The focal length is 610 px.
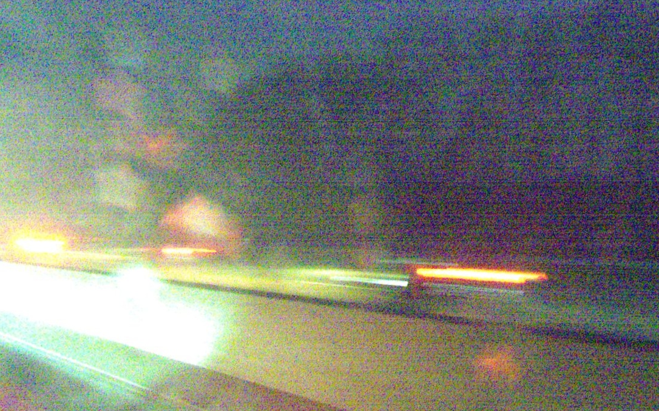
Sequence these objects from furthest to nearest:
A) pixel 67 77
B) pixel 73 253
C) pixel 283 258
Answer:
pixel 283 258, pixel 73 253, pixel 67 77

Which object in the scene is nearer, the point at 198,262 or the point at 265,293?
the point at 265,293

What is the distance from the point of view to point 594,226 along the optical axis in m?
33.8

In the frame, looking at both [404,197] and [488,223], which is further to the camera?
[404,197]

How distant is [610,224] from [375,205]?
64.8 feet

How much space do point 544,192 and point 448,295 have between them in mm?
27335

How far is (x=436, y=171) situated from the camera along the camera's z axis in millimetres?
48232

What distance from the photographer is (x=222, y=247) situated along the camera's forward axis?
30133 millimetres

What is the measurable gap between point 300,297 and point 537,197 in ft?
88.8

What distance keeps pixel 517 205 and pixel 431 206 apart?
8.06m

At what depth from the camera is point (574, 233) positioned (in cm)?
3384

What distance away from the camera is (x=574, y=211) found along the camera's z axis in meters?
36.8

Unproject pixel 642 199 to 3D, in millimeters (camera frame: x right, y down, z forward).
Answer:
(18815, -385, 34387)

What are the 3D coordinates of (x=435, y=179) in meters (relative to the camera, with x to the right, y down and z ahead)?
(8.59, -2.04, 47.76)

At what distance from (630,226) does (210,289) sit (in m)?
24.1

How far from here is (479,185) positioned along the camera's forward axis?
42158 mm

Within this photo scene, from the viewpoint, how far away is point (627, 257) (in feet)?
99.3

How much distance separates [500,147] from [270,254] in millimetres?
19786

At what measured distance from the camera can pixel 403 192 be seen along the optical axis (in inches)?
1915

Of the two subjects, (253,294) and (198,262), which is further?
(198,262)

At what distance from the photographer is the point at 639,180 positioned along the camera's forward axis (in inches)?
1396

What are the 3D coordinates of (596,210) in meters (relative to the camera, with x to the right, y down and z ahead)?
(16.22, 0.32, 35.07)

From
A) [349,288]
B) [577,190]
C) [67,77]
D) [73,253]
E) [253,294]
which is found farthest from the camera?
[577,190]
